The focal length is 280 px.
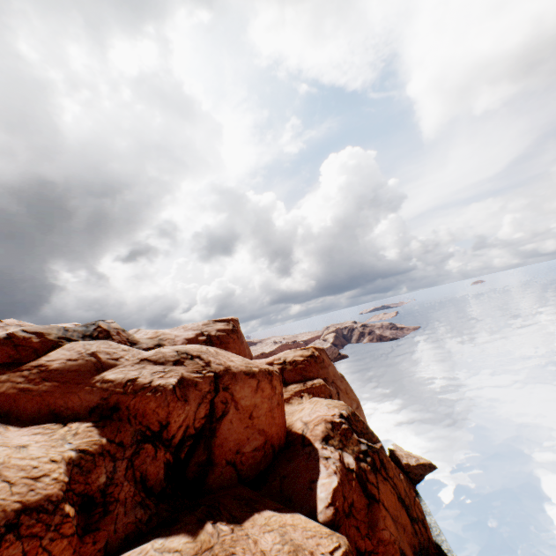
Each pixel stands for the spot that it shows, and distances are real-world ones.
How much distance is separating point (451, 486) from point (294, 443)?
24.9 meters

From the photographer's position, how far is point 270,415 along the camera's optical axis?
27229 mm

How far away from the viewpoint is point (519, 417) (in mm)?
47092

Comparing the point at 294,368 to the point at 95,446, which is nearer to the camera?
the point at 95,446

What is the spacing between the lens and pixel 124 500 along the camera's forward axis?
53.7 ft

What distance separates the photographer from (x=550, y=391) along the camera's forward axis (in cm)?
5247

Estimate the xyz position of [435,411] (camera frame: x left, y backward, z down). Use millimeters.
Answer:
(-31668, -56199, 27294)

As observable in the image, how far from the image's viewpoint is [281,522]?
1704cm

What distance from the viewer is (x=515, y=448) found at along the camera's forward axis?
39.8 meters

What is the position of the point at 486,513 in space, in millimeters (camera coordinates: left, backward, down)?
(-23208, -30982, 26367)

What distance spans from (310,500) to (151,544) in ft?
37.2

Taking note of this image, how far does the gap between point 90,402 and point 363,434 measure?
25433 mm

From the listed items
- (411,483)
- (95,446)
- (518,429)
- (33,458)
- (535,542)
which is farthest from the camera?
(518,429)

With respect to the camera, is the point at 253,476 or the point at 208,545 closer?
the point at 208,545

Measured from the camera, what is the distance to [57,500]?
1317cm

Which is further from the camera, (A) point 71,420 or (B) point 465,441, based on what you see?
(B) point 465,441

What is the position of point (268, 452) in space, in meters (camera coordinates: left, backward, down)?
(0.89, -26.02, 16.37)

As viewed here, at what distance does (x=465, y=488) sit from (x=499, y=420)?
18.9 meters

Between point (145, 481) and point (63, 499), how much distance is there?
583 cm

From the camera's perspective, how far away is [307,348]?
5217 centimetres

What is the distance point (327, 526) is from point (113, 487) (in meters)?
13.9

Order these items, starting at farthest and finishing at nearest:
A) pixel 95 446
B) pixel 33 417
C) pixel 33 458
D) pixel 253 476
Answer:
pixel 253 476 → pixel 33 417 → pixel 95 446 → pixel 33 458

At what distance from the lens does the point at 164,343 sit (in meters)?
30.2
